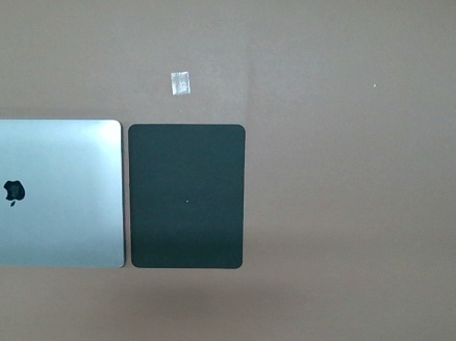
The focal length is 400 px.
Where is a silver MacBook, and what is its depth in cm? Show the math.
Position in the image: (18, 192)
Edge pixels: (14, 264), (15, 119)
Span in the image = sqrt((15 - 14)^2 + (264 - 119)^2) = 145 px
Actual span ≈ 20.9 cm
Depth = focal length * actual span / span in the image = 400 * 20.9 / 145 = 57.7 cm
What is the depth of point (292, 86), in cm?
55.0
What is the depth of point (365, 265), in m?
0.592
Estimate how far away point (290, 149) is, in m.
0.565
